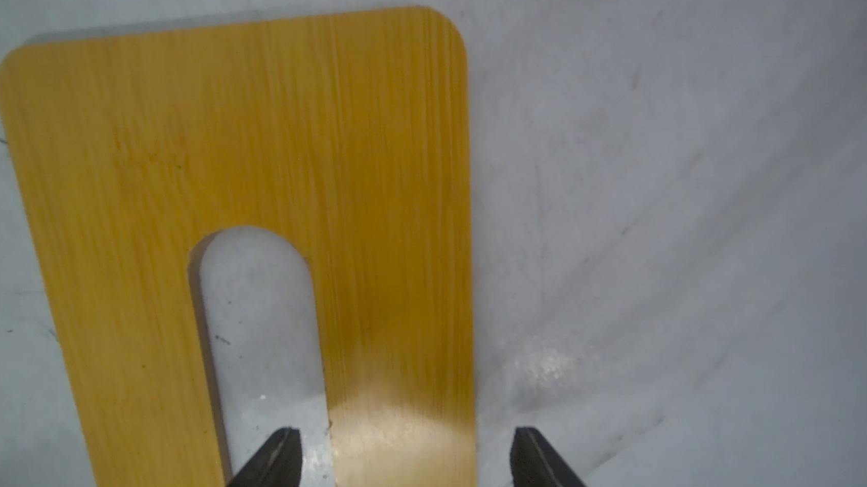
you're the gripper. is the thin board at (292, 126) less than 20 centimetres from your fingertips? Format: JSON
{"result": true}
